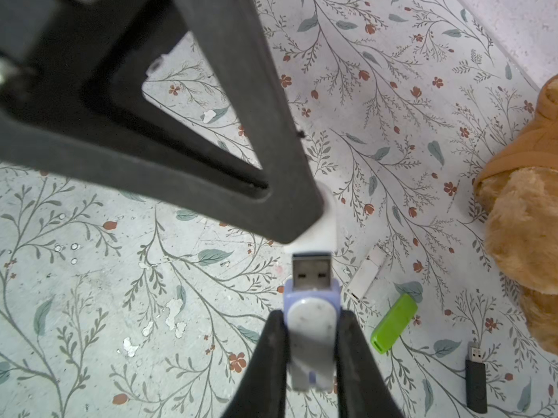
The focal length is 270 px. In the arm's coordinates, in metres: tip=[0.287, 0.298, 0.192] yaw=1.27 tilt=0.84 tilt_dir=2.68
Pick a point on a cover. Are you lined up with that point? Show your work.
Cover: at (327, 224)
Where the gripper would land if it went straight down: (313, 327)
Gap right in the image ~ 0.000 m
Gap up in the image ~ 0.029 m
Image right, in the arm's axes = (cos(yaw), sin(yaw)) = (cos(1.27), sin(1.27)) = (0.296, 0.955)
Image up, in the arm's axes = (-sin(yaw), cos(yaw)) = (-0.955, 0.296)
Move = gap right * image right + gap up * image up = 0.000 * (0.296, 0.955) + 0.029 * (-0.955, 0.296) = (-0.028, 0.009) m
New position = tip + move = (0.287, 0.298) + (-0.028, 0.009) = (0.259, 0.307) m
Distance to move = sqrt((-0.028)**2 + 0.009**2) = 0.029 m
Lined up (within 0.02 m)? 0.029 >= 0.02, so no
